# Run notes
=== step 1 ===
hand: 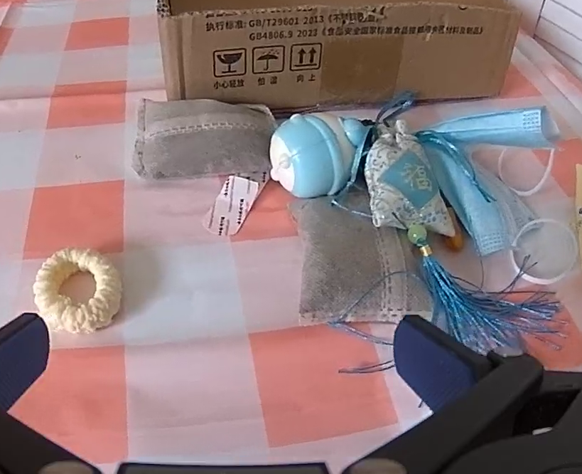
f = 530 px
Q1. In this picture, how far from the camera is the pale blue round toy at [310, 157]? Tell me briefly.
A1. 27.1 centimetres or so.

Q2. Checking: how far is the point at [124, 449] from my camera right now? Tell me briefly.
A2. Roughly 19.3 centimetres from the viewpoint.

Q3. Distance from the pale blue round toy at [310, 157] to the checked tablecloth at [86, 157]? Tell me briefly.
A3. Best guess: 14.2 centimetres.

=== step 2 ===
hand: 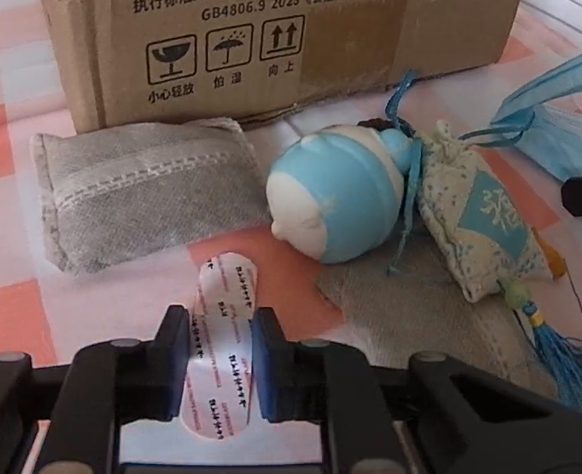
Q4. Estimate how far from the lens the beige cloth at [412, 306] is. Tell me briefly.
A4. 16.7 centimetres or so.

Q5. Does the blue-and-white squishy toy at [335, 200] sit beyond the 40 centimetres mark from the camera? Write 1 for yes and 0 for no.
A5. 0

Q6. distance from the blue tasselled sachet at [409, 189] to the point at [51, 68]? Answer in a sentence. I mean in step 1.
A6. It's about 29.2 centimetres.

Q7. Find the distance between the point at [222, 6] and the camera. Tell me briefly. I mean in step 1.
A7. 43.6 centimetres from the camera.

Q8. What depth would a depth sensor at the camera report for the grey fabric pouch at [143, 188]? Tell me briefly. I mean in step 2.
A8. Depth: 18.0 centimetres.

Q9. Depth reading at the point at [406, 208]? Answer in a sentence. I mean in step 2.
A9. I'd say 18.2 centimetres.

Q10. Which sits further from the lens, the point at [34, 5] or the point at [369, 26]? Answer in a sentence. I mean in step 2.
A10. The point at [34, 5] is further away.

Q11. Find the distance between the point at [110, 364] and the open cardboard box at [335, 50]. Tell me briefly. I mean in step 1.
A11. About 22.8 centimetres.

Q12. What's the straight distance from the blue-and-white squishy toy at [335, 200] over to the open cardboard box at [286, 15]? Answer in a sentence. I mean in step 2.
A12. I get 8.6 centimetres.

